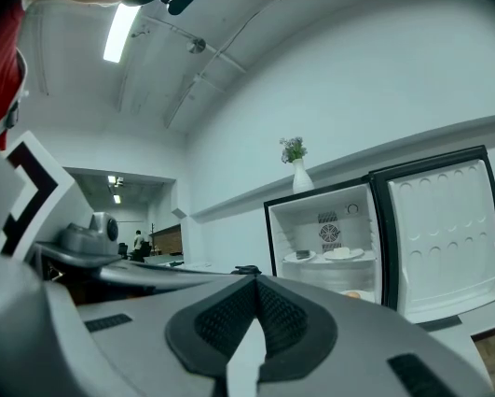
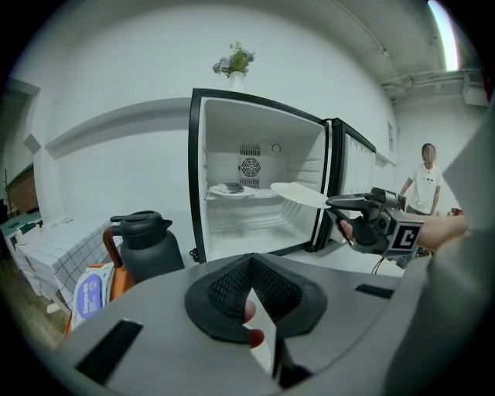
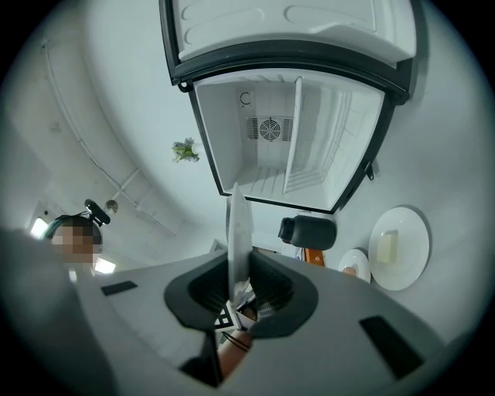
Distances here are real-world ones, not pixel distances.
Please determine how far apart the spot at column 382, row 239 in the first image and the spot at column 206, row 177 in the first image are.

1.92 m

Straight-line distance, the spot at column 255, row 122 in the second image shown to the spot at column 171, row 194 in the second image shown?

0.73 m

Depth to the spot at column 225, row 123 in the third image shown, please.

0.36 m

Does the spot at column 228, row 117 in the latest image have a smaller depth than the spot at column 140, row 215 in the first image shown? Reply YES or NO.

YES

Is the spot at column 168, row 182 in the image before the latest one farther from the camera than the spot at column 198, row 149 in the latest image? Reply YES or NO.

YES

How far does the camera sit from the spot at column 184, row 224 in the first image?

2.34 m

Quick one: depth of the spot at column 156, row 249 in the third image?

2.21 m

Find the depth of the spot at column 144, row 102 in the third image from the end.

1.94 m

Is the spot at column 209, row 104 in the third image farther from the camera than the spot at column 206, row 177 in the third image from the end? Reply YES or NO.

NO

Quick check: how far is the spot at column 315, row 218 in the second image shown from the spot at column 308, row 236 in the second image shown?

0.08 m

